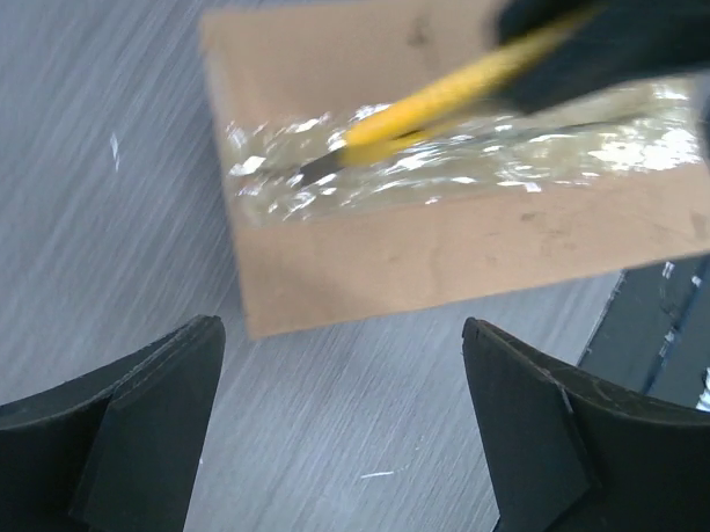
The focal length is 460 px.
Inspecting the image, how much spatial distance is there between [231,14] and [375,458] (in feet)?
0.962

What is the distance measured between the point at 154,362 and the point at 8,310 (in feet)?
0.888

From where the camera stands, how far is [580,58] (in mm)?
94

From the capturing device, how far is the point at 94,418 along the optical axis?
73 mm

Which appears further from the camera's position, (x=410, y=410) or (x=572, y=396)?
(x=410, y=410)

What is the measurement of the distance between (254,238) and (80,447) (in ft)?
0.515

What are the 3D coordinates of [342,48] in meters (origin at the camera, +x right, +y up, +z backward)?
(-0.006, 0.110, -0.229)

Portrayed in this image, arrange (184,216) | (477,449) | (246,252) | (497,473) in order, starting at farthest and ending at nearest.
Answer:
(477,449) → (184,216) → (246,252) → (497,473)

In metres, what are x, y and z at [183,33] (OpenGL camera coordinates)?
(-0.121, 0.165, -0.320)

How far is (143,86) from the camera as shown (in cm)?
31.5

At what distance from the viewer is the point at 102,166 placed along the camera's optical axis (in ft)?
1.015

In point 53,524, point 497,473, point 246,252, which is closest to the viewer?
point 53,524

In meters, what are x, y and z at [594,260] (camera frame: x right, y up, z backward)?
(0.129, 0.003, -0.244)

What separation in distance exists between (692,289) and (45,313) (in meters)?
0.486

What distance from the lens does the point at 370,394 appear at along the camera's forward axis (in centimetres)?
32.9

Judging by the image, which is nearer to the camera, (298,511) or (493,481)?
(493,481)

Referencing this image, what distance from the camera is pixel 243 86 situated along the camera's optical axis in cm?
22.2

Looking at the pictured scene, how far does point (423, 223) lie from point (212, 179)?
165 millimetres

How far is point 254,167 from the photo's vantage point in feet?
0.728

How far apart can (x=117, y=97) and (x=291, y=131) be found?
167 mm

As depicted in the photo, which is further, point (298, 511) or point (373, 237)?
point (298, 511)

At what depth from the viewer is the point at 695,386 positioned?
0.362m

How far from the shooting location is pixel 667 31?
8.8cm
